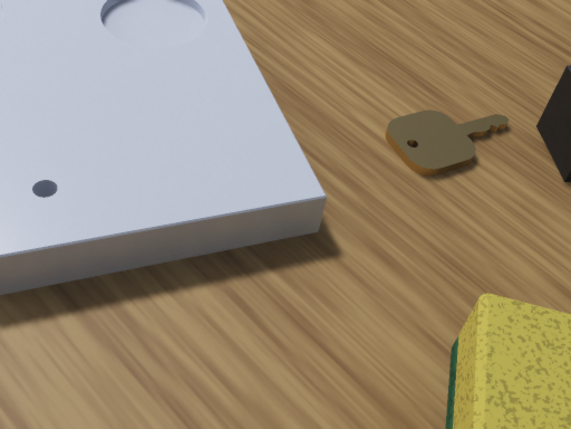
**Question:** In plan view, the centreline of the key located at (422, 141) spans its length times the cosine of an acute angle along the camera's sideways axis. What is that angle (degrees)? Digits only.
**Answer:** 28

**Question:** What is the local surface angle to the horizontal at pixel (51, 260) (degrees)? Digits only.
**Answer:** 90

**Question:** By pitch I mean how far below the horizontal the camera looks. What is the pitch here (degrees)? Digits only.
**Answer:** 47

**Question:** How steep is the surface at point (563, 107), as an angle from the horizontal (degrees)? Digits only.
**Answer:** 90

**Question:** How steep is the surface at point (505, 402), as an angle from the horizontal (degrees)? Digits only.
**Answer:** 0

